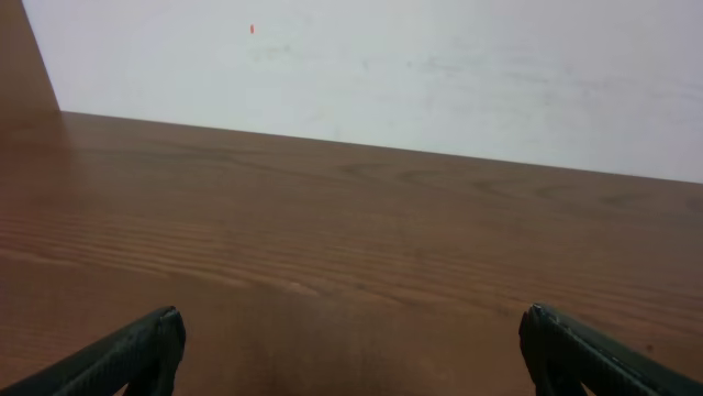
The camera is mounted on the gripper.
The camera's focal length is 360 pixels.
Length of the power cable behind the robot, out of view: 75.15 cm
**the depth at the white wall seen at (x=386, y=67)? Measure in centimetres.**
The distance between the lens and the white wall seen at (x=386, y=67) is 54.1 centimetres.

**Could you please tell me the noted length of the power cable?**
The power cable's noted length is 75.15 cm.

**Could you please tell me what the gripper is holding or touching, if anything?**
Nothing at all.

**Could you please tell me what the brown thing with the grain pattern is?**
It is a flat surface with a wood-grain look, such as a tabletop.

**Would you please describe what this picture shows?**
Two dark gripper fingers reach in from the bottom corners over an otherwise empty brown wood-grain surface, with a plain whitish area bearing a small red mark beyond it.

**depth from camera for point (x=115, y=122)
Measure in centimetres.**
Point (x=115, y=122) has a depth from the camera of 60.4 centimetres.

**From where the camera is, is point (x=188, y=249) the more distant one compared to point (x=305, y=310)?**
yes

